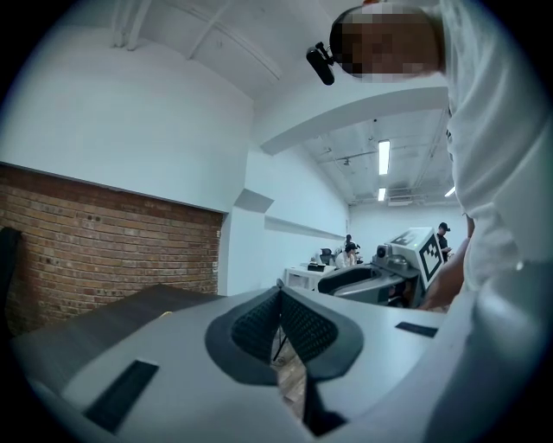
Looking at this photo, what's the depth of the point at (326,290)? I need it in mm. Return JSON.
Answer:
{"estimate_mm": 192}
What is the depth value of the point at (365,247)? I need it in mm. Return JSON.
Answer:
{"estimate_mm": 4356}
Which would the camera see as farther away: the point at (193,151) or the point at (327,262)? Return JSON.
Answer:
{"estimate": "point at (327,262)"}
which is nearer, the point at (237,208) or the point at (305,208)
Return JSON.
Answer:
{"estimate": "point at (237,208)"}
